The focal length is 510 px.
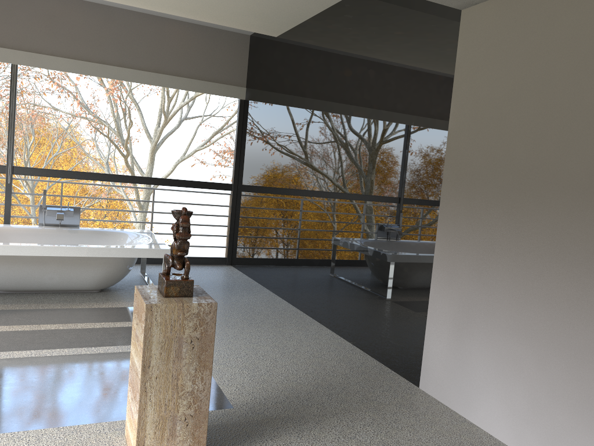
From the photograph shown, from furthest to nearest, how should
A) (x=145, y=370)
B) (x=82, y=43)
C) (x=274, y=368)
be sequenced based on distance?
(x=82, y=43) > (x=274, y=368) > (x=145, y=370)

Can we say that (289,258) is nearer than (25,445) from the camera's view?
No

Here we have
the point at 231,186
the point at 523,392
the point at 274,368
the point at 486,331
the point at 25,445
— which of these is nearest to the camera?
the point at 25,445

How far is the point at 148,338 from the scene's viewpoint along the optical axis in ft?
6.63

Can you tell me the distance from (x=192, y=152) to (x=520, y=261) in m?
17.3

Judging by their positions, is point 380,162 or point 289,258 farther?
point 289,258

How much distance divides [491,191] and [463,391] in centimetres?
112

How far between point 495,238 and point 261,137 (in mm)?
3759

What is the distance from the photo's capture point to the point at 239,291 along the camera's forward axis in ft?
17.7

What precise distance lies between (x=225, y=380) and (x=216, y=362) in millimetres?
284

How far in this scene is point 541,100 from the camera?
2.50 metres

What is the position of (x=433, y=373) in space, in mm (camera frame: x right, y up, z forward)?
(827, -942, 3112)

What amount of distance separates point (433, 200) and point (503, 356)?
1014 mm

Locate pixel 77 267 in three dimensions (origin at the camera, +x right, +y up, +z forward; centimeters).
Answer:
(-193, -44, 453)

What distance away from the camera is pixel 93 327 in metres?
3.81

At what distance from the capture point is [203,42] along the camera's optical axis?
20.9 ft

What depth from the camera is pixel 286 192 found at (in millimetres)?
5278

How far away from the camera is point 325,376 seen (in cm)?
328

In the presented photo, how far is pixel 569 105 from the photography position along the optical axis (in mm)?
2362

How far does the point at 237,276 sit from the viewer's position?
616 centimetres

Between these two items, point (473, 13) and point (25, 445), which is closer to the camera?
point (25, 445)

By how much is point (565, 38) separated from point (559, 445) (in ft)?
6.13

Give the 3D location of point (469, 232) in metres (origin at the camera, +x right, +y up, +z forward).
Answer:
(0.97, -0.08, 2.90)
